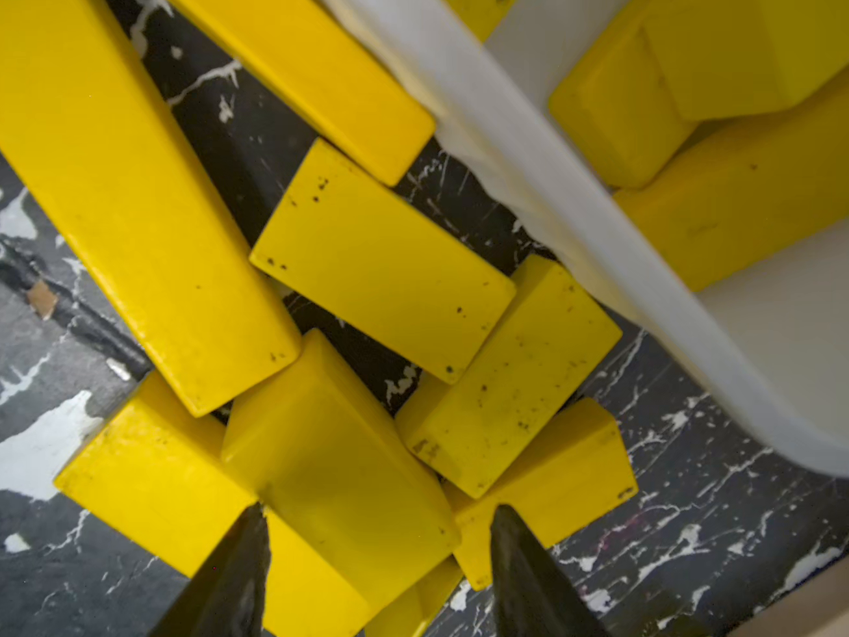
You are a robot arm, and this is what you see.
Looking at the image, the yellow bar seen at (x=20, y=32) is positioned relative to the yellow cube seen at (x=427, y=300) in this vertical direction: up.
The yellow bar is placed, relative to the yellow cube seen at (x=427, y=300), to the left in this shot.
